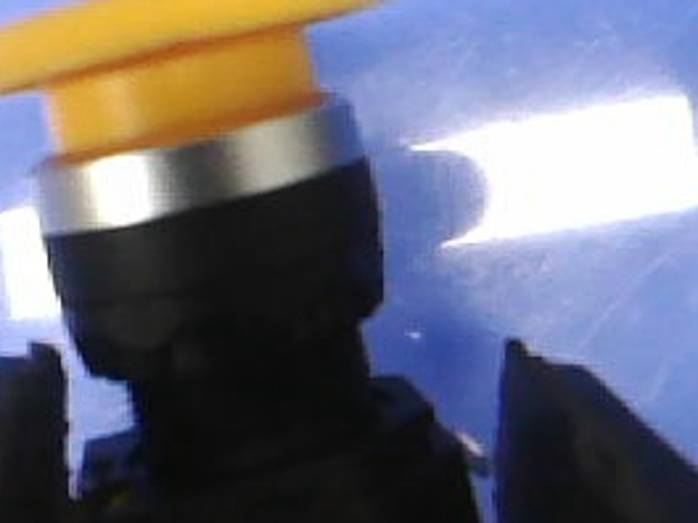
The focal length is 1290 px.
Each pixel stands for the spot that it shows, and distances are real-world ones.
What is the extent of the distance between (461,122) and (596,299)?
2.8cm

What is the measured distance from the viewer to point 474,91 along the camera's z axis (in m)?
0.166

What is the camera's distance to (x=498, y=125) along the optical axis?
0.543 ft

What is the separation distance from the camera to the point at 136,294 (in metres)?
0.108

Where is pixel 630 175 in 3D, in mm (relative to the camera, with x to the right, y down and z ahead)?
(35, -11, 165)

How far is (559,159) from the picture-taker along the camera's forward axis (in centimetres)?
16.5

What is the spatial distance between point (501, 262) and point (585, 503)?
0.218ft

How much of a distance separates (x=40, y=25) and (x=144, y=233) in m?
0.019

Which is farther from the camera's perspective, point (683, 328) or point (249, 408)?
point (683, 328)

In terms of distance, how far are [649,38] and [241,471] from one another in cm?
8.4

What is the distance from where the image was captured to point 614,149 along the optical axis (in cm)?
16.5

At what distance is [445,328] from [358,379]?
50 mm

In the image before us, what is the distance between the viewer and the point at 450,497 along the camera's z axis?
0.115 metres

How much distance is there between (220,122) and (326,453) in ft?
0.096

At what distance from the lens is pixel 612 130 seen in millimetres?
164

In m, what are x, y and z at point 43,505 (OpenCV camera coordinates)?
(-0.027, 0.021, 0.114)

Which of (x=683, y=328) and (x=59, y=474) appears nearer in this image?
(x=59, y=474)

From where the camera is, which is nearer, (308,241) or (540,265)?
(308,241)

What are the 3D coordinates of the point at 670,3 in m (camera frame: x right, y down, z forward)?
(0.040, -0.032, 0.164)

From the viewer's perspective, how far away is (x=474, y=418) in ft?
0.542

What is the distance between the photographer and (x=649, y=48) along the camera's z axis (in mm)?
164
